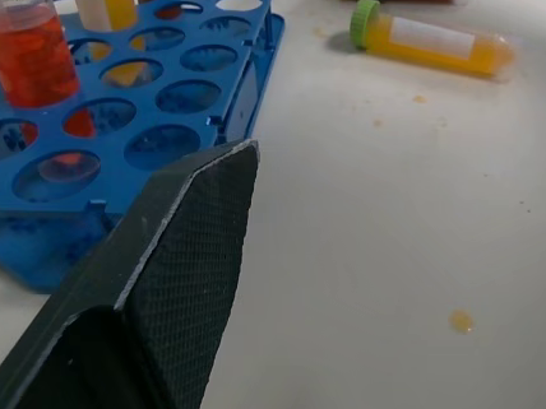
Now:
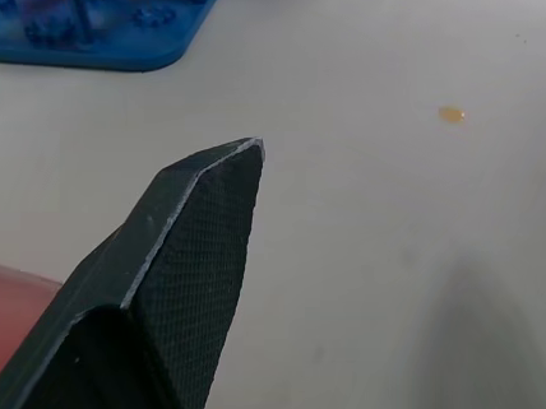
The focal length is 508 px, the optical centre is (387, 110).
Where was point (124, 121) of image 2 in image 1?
hidden
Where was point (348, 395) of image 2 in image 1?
out of view
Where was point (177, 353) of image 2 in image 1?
on the gripper
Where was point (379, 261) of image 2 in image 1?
out of view
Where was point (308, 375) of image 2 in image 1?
out of view
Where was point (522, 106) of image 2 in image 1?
[521, 314]
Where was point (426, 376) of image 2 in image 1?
out of view
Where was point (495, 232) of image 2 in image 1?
out of view
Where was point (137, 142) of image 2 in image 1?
hidden
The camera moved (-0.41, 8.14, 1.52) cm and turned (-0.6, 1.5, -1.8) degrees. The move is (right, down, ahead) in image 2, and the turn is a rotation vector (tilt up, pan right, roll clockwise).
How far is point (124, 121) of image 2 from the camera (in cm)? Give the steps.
In image 1: hidden, so can't triangulate
Depth by eye ≈ 15.7 cm
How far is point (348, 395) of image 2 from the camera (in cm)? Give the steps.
In image 1: out of view, so can't triangulate
Depth by eye ≈ 9.7 cm
